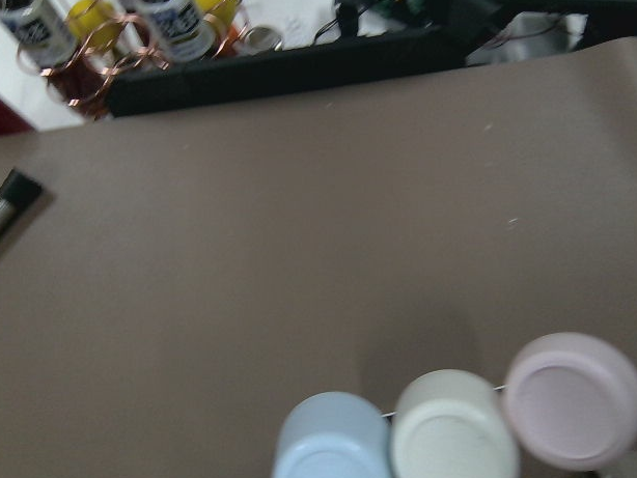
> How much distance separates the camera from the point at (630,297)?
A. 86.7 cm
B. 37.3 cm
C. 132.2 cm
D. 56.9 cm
B. 37.3 cm
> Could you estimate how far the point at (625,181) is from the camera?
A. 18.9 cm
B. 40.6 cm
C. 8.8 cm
B. 40.6 cm
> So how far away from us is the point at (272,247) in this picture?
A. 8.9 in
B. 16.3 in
B. 16.3 in
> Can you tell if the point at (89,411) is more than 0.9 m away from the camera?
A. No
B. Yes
A. No
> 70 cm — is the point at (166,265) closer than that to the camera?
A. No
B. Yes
B. Yes
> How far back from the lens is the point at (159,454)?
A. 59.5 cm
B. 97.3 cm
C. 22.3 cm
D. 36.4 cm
D. 36.4 cm
